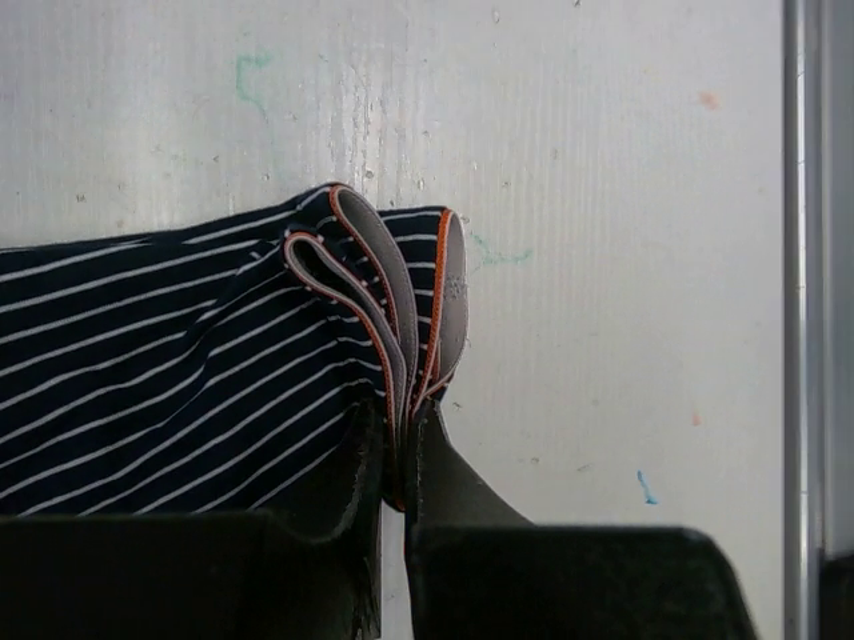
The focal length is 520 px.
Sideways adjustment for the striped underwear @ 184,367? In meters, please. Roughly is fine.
0.06 m left.
